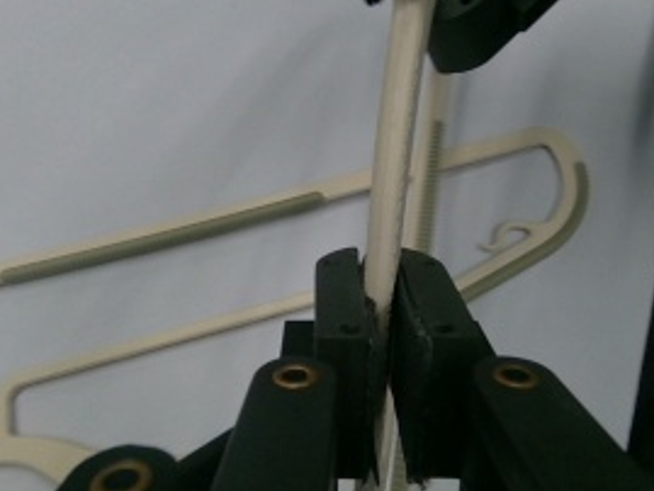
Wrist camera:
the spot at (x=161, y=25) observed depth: 0.332 metres.
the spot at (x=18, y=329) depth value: 0.223 metres.
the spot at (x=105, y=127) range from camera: 0.286 metres.
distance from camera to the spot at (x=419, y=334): 0.080 metres.
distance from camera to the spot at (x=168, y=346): 0.220 metres.
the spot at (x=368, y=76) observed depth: 0.308 metres.
